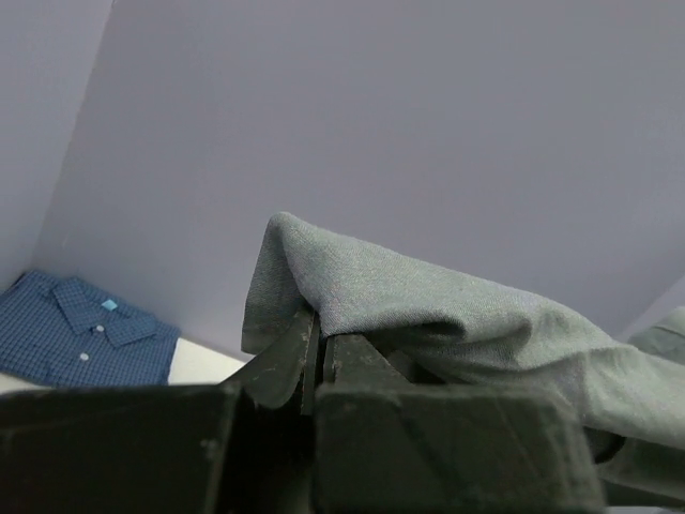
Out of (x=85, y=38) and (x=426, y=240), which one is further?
(x=426, y=240)

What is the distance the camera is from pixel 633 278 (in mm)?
879

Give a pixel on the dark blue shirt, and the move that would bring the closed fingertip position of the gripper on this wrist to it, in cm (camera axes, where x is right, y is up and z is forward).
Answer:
[75, 343], offset (-44.4, -11.7, 54.2)

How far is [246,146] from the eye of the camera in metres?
0.692

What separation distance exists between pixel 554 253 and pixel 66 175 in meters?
0.904

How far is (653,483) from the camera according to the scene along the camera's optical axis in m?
0.176

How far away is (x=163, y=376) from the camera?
2.411 feet

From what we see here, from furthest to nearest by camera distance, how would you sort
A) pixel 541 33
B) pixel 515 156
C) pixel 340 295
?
pixel 515 156, pixel 541 33, pixel 340 295

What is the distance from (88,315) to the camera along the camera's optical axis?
0.745 meters

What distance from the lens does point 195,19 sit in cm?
59.3

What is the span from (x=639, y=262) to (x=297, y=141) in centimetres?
73.7

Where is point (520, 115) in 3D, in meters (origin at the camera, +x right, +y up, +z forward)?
(0.290, 0.245, 0.688)

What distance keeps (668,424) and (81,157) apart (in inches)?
31.45

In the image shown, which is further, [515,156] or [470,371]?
[515,156]

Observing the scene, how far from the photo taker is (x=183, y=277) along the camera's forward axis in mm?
806

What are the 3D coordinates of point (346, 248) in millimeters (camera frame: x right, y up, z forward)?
(0, 4, 130)

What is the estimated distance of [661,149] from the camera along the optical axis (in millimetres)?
734

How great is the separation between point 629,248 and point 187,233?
2.847ft
